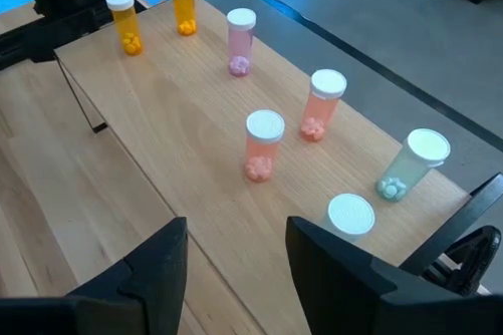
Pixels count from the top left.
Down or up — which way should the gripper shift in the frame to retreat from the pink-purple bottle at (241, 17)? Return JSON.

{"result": "down"}

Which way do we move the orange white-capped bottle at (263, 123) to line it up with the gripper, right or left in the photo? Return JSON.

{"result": "left"}

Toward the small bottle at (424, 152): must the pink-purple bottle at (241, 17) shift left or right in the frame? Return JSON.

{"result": "right"}

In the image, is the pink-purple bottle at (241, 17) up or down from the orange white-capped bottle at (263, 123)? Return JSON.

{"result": "up"}

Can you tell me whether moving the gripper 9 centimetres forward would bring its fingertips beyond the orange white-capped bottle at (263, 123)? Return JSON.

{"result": false}

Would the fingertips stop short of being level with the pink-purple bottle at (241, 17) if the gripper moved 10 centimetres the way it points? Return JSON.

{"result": true}

